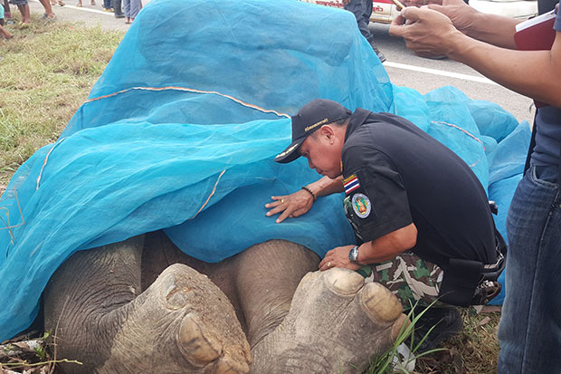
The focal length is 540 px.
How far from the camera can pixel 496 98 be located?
5.69 m

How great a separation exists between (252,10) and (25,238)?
66.4 inches

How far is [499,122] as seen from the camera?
3943 millimetres

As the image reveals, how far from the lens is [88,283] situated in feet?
6.69

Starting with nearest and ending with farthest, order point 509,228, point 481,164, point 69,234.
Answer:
point 509,228 → point 69,234 → point 481,164

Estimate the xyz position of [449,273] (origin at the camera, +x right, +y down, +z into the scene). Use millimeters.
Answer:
(668, 340, 2127)

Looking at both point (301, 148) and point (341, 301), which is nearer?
point (341, 301)

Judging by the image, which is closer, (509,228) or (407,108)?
(509,228)

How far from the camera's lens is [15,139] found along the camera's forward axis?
427 cm

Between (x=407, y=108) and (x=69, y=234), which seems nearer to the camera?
(x=69, y=234)

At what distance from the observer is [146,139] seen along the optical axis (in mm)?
2490

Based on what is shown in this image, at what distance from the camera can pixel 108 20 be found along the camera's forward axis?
10586 mm

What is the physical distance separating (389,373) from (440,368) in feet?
1.35

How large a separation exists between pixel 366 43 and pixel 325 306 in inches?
78.6

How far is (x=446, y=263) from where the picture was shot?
2.14 metres

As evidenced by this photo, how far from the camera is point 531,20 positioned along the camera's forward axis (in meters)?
1.56

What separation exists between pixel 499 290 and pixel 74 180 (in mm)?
1824

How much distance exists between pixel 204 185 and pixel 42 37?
7346 millimetres

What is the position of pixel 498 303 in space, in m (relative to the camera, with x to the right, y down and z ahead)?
(1.09, 0.59, 2.70)

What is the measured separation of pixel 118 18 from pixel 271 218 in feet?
32.0

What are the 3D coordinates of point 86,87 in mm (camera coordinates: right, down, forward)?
(-2065, -1059, 5715)

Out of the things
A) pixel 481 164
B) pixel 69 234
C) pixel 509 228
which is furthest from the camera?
pixel 481 164

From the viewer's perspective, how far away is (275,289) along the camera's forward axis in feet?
6.83
